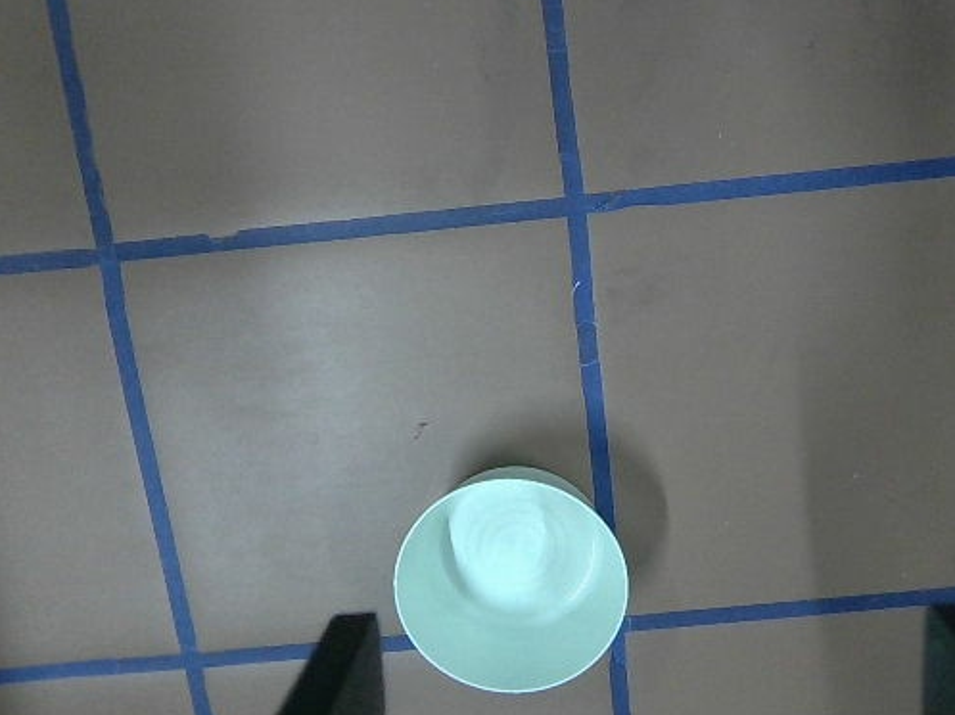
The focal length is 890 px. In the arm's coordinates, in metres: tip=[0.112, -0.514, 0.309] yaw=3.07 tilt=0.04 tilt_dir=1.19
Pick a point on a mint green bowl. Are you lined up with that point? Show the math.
Mint green bowl: pixel (511, 579)
Spot straight below the gripper: (611, 331)
Error right in the picture ≈ -0.059 m
Error up in the picture ≈ -0.142 m
Picture right, in the arm's axes = (cos(yaw), sin(yaw)) = (cos(3.07), sin(3.07)) = (-0.997, 0.072)
Picture up, in the arm's axes = (-sin(yaw), cos(yaw)) = (-0.072, -0.997)
Move = error right × picture right + error up × picture up = -0.059 × (-0.997, 0.072) + (-0.142) × (-0.072, -0.997) = (0.069, 0.137) m
New position = tip + move = (0.112, -0.514) + (0.069, 0.137) = (0.181, -0.377) m
Length of the move = √(0.069² + 0.137²) = 0.153 m
Lined up (within 0.02 m)? 0.153 ≥ 0.02, so no
